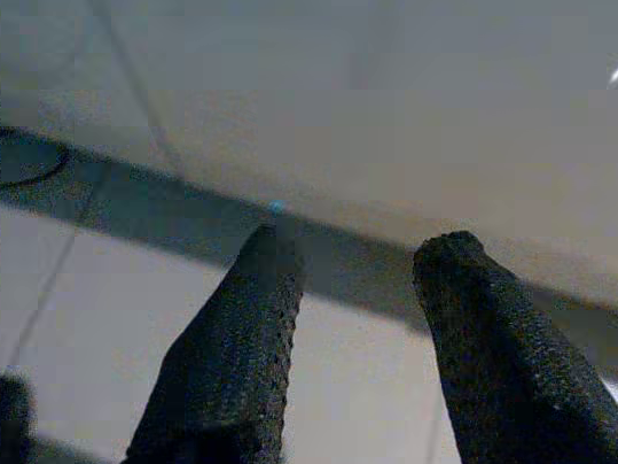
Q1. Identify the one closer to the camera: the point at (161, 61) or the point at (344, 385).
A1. point at (161, 61)

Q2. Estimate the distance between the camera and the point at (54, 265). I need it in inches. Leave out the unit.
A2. 26.7

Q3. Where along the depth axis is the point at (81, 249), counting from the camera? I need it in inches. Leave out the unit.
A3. 27.0

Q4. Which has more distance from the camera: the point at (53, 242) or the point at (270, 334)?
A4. point at (53, 242)

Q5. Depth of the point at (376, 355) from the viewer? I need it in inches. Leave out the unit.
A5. 25.9

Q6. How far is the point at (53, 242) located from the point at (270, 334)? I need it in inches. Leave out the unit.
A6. 28.2

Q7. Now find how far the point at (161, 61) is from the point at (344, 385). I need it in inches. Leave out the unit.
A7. 18.5

